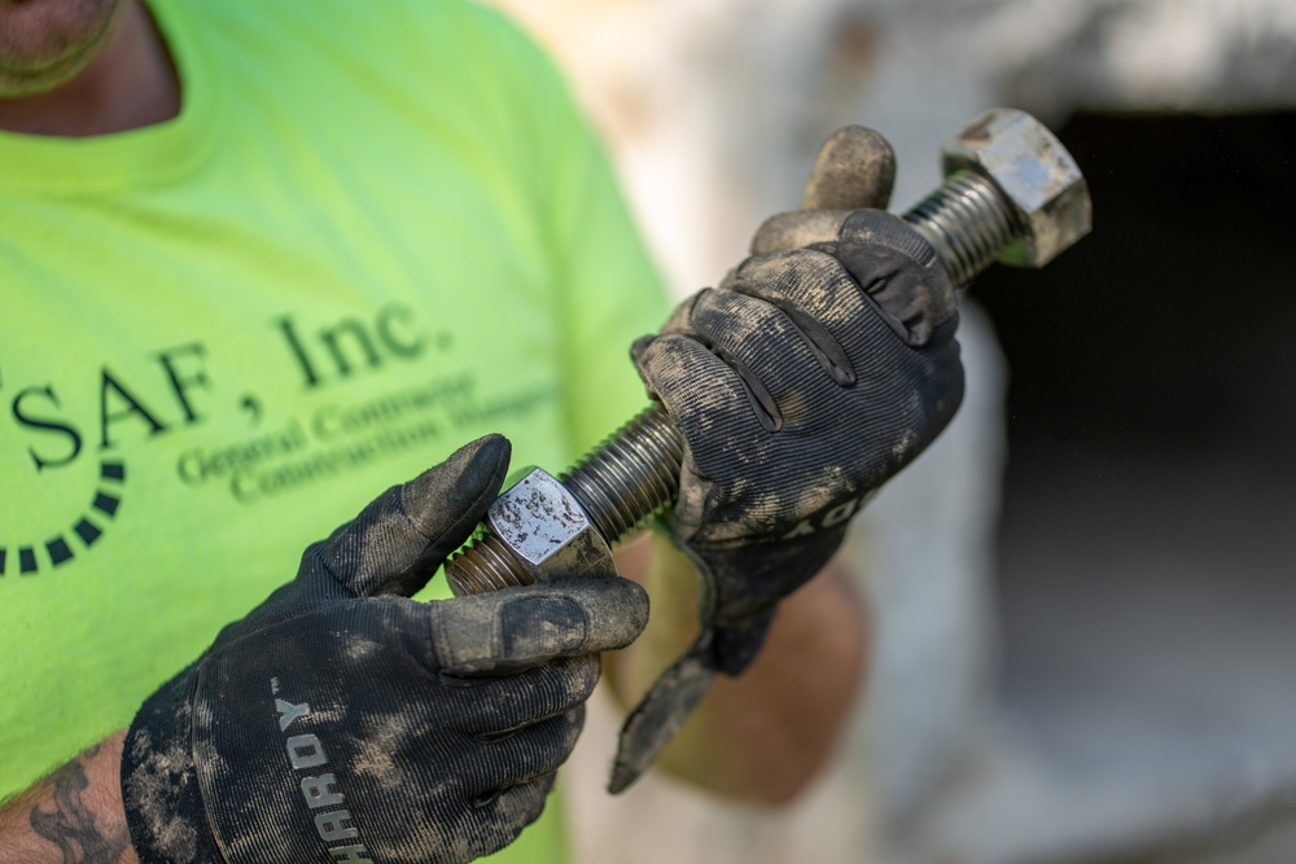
1. Along its longest axis, how long is the hex nut @ (1025, 181) (inches)?
2.0 inches
2. how far apart the threaded bolt shaft @ (656, 435) and the large steel bolt @ (964, 228)
I need it in inches.
5.0 inches
3. I need to know which is larger in reality, the threaded bolt shaft @ (656, 435) or the large steel bolt @ (964, 228).
The large steel bolt
